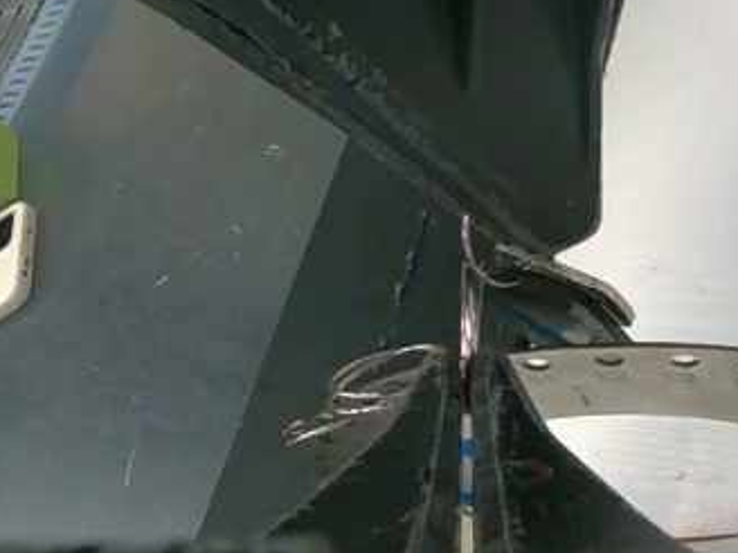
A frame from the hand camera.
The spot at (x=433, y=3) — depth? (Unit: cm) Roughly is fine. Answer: I'd say 12 cm.
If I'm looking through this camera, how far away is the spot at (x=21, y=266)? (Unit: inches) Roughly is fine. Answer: Around 23 in.
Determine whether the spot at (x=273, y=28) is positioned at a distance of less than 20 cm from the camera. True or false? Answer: True
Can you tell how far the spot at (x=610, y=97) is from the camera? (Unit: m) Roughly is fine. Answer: Around 0.41 m.
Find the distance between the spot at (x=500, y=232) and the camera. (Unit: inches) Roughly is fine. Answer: Roughly 6 in from the viewpoint.
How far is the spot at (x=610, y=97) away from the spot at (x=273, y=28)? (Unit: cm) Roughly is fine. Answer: It's about 33 cm.
